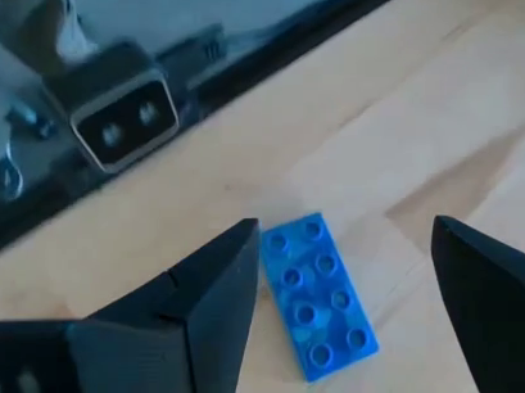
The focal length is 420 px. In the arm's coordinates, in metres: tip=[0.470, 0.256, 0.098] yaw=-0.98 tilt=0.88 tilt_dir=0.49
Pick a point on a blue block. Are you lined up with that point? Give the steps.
Blue block: at (312, 289)
Spot straight below the gripper: (315, 294)
Error right in the image ≈ -0.002 m
Error up in the image ≈ 0.003 m
Image right, in the arm's axes = (cos(yaw), sin(yaw)) = (cos(-0.98), sin(-0.98)) = (0.557, -0.830)
Image up, in the arm's axes = (-sin(yaw), cos(yaw)) = (0.830, 0.557)
Move = error right * image right + error up * image up = -0.002 * (0.557, -0.830) + 0.003 * (0.830, 0.557) = (0.001, 0.003) m
Target = tip + move = (0.470, 0.256) + (0.001, 0.003) = (0.471, 0.259) m
Distance to move = sqrt(0.001^2 + 0.003^2) = 0.003 m
Lined up (within 0.02 m)? 0.003 < 0.02, so yes
